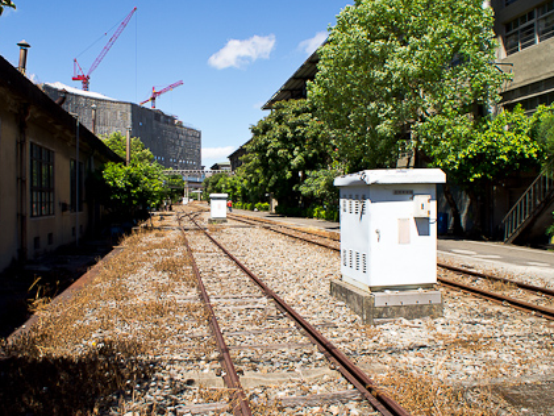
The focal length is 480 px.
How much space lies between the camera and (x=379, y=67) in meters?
21.3

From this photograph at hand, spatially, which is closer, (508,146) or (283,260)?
(283,260)

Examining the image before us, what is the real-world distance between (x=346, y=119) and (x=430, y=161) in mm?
4473

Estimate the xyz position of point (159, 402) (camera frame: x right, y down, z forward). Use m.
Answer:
(-1.01, 1.67, 4.05)

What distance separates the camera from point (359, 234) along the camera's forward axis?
7293 millimetres

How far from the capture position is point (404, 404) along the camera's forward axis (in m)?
4.01

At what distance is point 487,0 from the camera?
21.3 metres

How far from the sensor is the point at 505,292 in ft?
29.7

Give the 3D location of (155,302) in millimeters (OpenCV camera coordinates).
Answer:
(-2026, 1565, 7832)

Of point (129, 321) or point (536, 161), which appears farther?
point (536, 161)

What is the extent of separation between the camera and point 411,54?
65.8 feet

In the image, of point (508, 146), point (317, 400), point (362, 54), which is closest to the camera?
point (317, 400)

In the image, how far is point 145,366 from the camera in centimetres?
485

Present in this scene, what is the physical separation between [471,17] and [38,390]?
20.9 meters

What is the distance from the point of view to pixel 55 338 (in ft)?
18.6

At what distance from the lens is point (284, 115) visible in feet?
132

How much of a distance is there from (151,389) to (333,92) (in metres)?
20.7

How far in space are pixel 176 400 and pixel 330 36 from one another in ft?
69.5

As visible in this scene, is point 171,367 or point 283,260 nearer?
point 171,367

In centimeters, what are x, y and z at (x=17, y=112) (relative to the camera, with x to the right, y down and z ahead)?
(-649, -238, 1147)

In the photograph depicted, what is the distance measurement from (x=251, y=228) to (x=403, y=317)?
20733 millimetres

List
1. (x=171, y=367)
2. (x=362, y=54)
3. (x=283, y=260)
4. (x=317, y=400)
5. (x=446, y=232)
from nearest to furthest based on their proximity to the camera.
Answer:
(x=317, y=400)
(x=171, y=367)
(x=283, y=260)
(x=362, y=54)
(x=446, y=232)

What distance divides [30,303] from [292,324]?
4302mm
